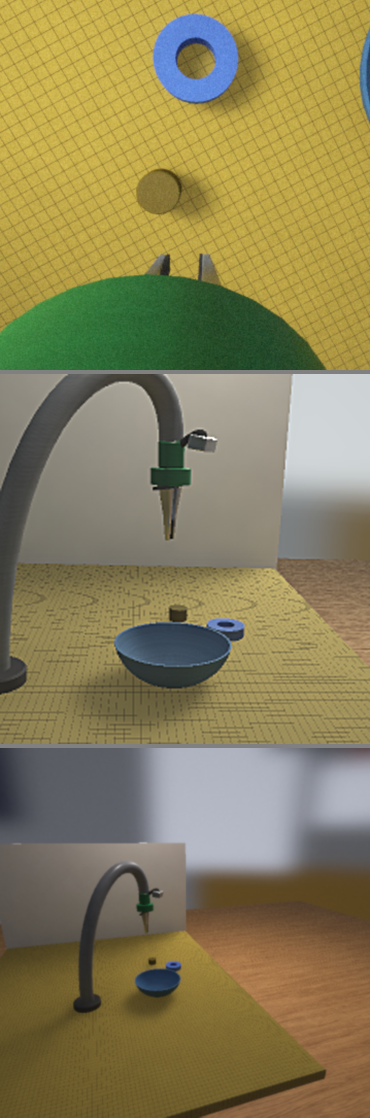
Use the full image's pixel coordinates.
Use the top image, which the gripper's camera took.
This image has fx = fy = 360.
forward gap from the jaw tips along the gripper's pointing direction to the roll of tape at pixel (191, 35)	5.6 inches
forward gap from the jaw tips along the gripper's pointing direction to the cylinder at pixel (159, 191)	5.3 inches
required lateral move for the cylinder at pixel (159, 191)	left
